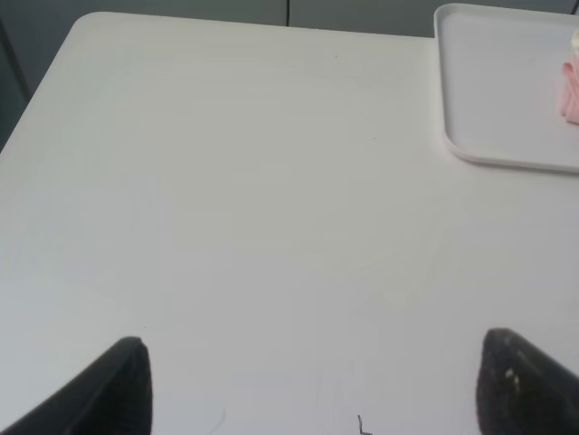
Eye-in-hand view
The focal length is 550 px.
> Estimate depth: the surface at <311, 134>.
54.7 centimetres
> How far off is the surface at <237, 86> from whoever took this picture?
58.5 centimetres
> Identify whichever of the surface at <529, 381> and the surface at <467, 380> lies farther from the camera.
The surface at <467, 380>
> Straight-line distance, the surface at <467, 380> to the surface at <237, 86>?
36.6 centimetres
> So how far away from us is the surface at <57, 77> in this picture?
57.2 centimetres
